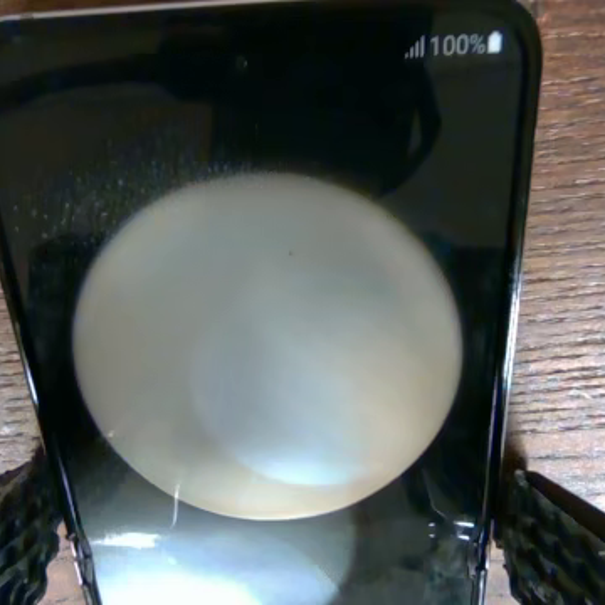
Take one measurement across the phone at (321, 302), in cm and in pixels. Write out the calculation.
True span ≈ 7.7 cm
Edge pixels: (7, 302), (516, 302)
Span in the image = 516 − 7 = 509 px
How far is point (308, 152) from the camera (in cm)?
7.3
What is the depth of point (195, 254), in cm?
7.7
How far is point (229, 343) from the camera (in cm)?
8.0
